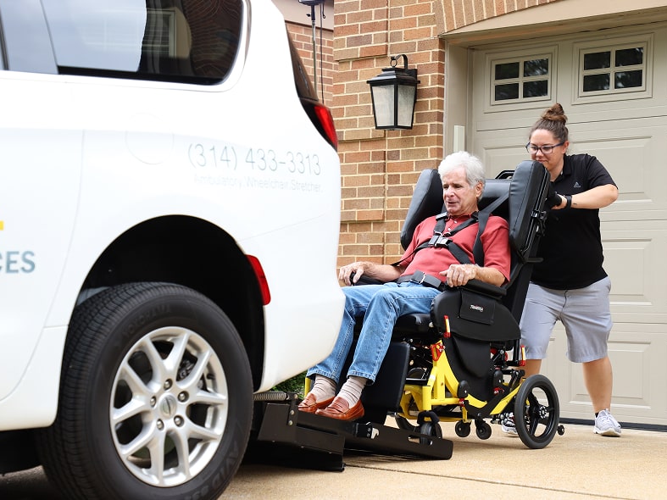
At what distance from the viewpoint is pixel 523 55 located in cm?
805

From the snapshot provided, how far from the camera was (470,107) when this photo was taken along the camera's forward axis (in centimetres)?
831

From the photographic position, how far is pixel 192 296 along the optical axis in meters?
3.67

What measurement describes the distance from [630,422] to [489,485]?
3.11 metres

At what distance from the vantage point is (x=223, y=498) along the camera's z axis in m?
4.16

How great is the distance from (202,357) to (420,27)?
16.8 feet

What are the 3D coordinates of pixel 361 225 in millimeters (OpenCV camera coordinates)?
(213, -190, 8526)

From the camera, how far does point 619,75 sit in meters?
7.56

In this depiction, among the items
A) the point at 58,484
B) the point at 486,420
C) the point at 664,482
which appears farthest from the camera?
the point at 486,420

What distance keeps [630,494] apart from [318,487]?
4.04ft

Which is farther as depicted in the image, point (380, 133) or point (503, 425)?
point (380, 133)

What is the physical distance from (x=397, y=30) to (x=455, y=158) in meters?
2.79

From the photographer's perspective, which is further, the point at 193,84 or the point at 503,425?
the point at 503,425

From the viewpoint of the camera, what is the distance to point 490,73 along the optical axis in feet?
27.0

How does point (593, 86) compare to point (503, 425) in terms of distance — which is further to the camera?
point (593, 86)

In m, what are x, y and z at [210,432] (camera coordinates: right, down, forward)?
(-0.41, 0.60, 3.69)

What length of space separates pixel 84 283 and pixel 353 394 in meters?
1.81

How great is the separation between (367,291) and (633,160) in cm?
282

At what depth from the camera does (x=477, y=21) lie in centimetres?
789

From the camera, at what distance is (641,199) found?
24.3 ft

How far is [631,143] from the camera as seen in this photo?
7458 millimetres

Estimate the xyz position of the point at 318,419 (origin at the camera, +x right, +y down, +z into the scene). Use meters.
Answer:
(-0.06, 0.71, 4.67)

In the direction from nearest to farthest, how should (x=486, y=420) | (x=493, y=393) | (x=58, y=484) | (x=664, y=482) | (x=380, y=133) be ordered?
(x=58, y=484)
(x=664, y=482)
(x=493, y=393)
(x=486, y=420)
(x=380, y=133)
